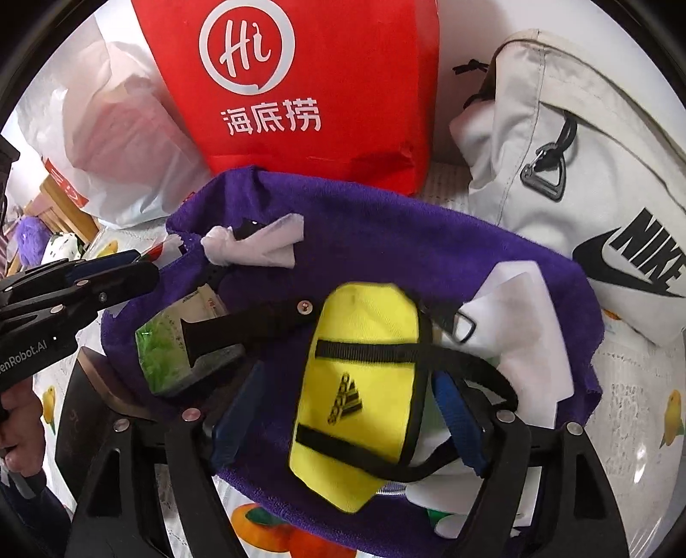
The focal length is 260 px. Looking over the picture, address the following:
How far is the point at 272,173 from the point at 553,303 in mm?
250

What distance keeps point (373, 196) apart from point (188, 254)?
15.7 cm

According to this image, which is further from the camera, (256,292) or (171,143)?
(171,143)

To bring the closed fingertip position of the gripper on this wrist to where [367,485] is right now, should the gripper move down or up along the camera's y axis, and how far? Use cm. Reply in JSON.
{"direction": "down", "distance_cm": 4.3}

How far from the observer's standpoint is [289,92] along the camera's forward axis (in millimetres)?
140

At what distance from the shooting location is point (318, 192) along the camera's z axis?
7.87 inches

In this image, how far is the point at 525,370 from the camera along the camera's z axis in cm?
9.8

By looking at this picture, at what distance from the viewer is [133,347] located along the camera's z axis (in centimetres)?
15.6

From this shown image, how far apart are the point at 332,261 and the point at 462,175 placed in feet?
0.568

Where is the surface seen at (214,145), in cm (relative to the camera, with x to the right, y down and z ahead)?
(-13.3, -14.6, 20.9)

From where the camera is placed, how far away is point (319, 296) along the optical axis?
185 millimetres

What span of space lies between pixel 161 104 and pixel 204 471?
37.7cm

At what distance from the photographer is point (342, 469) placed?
9.7 centimetres

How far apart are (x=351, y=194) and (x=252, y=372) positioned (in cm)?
14.8

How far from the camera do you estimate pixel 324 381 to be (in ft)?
0.420

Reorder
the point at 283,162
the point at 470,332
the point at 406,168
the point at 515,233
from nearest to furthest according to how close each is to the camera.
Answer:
the point at 470,332 → the point at 515,233 → the point at 406,168 → the point at 283,162

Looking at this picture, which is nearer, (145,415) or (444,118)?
(145,415)

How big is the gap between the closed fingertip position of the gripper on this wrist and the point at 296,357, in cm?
5.0

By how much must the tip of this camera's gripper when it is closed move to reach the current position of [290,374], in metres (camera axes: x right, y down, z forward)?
(-0.038, 0.016, 0.030)

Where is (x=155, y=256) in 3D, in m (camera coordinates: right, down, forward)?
(-0.111, -0.020, 0.122)

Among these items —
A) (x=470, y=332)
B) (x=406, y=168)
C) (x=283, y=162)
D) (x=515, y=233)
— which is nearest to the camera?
(x=470, y=332)

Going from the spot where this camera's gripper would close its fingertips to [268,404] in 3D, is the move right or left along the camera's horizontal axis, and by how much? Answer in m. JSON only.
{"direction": "left", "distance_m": 0.052}

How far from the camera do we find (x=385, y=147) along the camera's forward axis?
16.2 centimetres

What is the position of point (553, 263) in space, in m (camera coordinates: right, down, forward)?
(0.146, -0.020, 0.146)

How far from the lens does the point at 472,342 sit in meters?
0.106
